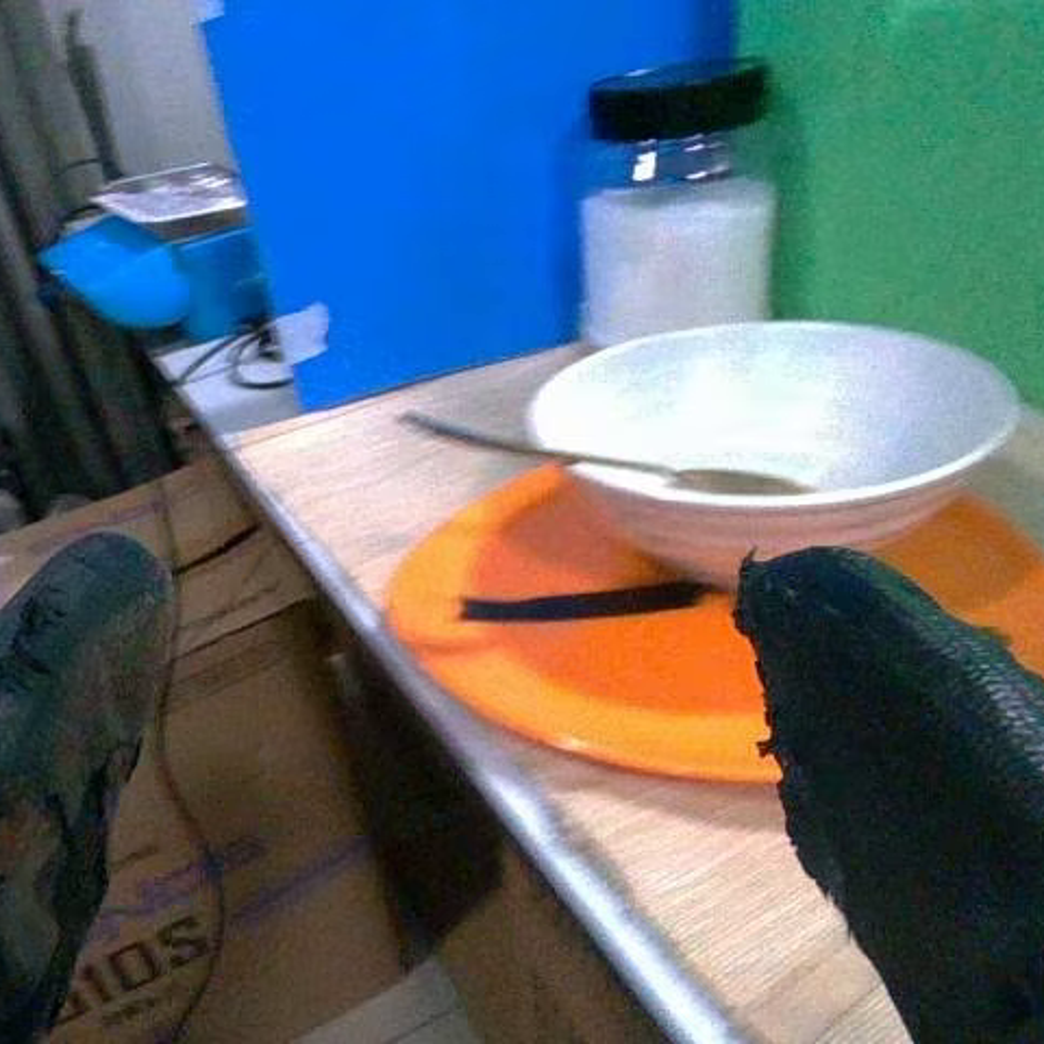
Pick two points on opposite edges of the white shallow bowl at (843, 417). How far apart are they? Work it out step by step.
Actual span ≈ 14.8 cm
Edge pixels: (585, 490), (1000, 374)
Span in pixels = √((1000 − 585)² + (490 − 374)²) = 431 px
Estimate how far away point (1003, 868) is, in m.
0.06
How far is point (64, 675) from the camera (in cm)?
7.3
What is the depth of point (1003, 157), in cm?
38.8
